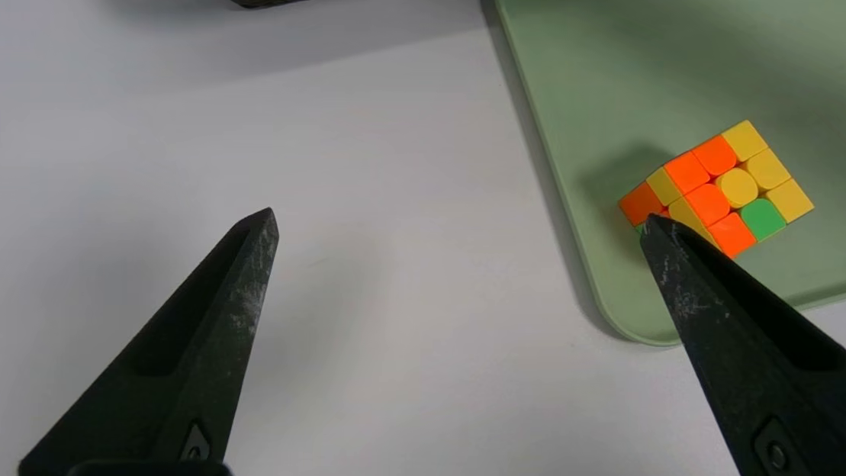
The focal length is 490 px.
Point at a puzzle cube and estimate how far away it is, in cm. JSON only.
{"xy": [723, 189], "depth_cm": 23.8}
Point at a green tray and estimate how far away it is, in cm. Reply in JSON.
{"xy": [666, 52], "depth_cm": 32.2}
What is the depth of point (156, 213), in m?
0.292
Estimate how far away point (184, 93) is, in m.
0.312
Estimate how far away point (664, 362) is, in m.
0.274
